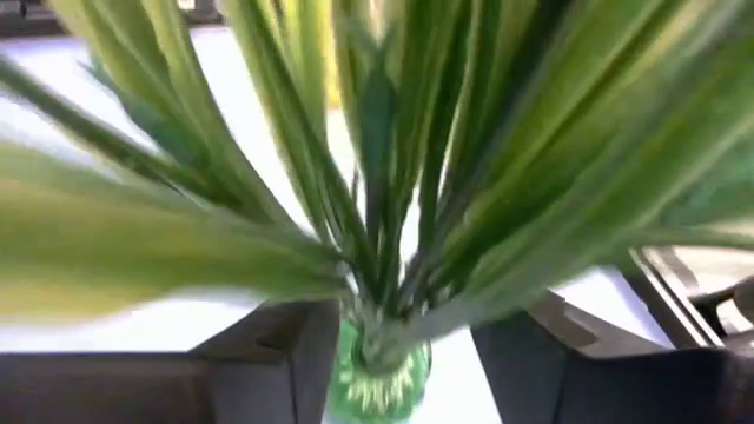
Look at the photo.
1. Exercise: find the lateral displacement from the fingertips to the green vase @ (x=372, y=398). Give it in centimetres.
1.1 centimetres left.
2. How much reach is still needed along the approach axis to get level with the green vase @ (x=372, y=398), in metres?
Around 0.044 metres to go.
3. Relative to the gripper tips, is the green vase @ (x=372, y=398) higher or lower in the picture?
The green vase @ (x=372, y=398) is lower in the picture.
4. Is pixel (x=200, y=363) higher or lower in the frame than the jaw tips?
In the frame, pixel (x=200, y=363) appears lower than the jaw tips.
